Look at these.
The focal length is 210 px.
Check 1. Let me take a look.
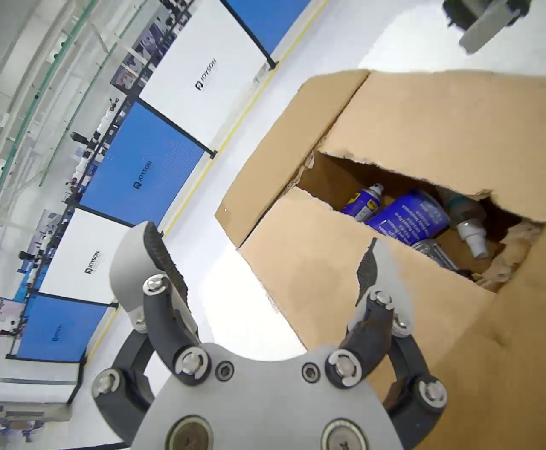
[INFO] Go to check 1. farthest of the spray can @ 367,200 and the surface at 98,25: the surface at 98,25
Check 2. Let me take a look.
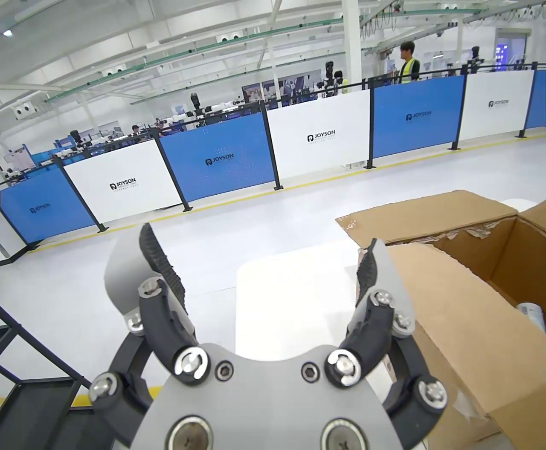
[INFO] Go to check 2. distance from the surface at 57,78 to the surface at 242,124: 24 ft
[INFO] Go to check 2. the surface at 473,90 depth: 9 ft
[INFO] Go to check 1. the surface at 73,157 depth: 20 ft
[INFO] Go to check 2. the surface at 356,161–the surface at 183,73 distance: 20 ft
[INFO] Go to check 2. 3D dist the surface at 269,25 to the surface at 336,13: 7 ft
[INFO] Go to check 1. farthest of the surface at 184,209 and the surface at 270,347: the surface at 184,209
